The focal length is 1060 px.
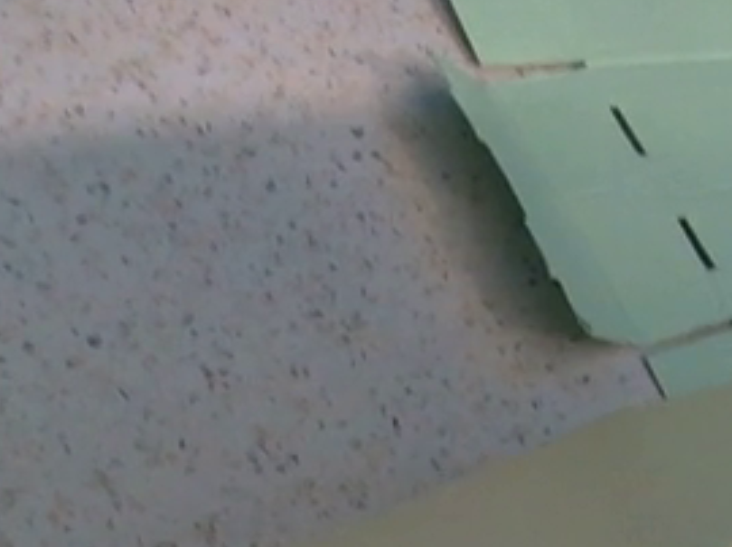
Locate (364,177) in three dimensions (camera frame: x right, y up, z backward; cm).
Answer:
(-0.1, 2.7, -30.5)

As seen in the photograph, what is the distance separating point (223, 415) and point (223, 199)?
0.208 feet

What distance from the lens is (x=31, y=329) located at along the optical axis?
235 millimetres

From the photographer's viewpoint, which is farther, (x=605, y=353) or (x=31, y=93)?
(x=605, y=353)

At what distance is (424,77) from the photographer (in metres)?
0.340

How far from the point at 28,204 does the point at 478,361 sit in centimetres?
12.4

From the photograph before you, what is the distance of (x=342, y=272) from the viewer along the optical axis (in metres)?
0.283

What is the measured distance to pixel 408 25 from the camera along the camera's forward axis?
0.350 metres

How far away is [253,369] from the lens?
0.255 metres

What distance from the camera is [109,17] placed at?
296 millimetres

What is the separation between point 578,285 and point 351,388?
0.078m

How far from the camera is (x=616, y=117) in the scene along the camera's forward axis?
0.367 metres

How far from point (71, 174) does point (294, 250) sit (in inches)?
2.38

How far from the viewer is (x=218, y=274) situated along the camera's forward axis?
26.5 centimetres

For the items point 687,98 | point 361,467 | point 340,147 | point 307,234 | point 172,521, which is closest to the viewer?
point 172,521

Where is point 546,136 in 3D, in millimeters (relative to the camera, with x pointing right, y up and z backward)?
(56, 43, -346)

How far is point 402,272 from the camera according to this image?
0.292m

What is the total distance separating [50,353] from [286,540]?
0.224 ft

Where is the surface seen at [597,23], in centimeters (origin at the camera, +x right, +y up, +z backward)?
(8.1, 8.8, -39.2)

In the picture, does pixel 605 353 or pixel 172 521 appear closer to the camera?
pixel 172 521

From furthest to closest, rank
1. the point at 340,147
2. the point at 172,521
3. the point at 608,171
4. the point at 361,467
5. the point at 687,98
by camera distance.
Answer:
1. the point at 687,98
2. the point at 608,171
3. the point at 340,147
4. the point at 361,467
5. the point at 172,521

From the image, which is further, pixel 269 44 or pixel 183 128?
pixel 269 44
